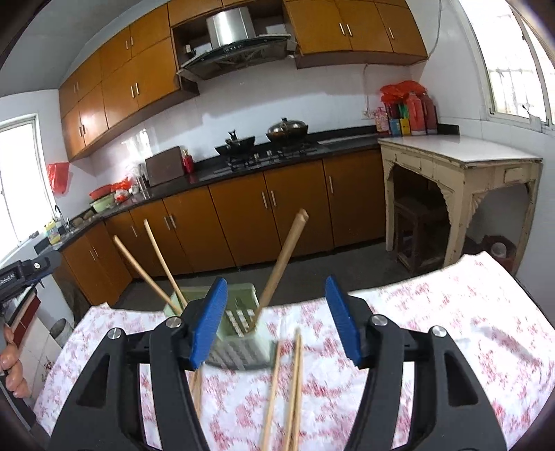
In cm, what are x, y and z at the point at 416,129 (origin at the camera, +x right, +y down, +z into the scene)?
(108.1, -74.7, 128.9)

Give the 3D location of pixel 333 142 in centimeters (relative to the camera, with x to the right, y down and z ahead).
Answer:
(43.9, -64.5, 153.7)

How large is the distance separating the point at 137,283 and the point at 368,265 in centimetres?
203.0

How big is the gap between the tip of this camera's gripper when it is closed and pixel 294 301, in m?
1.170

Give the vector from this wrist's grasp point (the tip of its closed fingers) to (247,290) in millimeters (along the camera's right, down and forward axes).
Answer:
(-41, 51, 149)

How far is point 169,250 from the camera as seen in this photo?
1553 mm

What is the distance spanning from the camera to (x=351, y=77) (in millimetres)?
1457

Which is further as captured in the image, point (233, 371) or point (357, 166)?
point (357, 166)

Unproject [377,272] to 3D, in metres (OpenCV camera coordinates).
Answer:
(0.645, 0.302, 1.246)

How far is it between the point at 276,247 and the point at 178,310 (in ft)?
4.164

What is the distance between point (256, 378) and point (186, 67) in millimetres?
1677

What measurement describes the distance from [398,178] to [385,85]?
3.282ft

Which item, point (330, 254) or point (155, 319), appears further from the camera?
point (330, 254)

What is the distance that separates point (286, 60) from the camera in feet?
4.667

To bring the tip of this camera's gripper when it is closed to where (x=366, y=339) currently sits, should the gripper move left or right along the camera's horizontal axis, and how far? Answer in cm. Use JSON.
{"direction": "right", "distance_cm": 3.4}

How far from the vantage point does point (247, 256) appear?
61.56 inches

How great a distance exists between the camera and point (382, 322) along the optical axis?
7.3 cm

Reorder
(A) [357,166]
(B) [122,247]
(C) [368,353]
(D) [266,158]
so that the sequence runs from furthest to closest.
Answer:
(D) [266,158] > (A) [357,166] > (B) [122,247] > (C) [368,353]

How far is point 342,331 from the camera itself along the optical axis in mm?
85

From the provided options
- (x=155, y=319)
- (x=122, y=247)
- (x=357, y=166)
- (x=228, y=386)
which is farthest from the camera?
(x=357, y=166)

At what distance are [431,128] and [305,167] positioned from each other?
1165 mm

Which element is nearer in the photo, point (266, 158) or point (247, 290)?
point (247, 290)

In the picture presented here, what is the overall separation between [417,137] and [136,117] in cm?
217.4

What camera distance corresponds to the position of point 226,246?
1526 millimetres

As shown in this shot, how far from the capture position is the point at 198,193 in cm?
134.9

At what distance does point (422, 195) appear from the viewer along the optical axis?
43.53 inches

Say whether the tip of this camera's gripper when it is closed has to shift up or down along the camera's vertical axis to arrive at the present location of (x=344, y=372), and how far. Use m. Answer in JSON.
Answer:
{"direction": "down", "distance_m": 0.185}
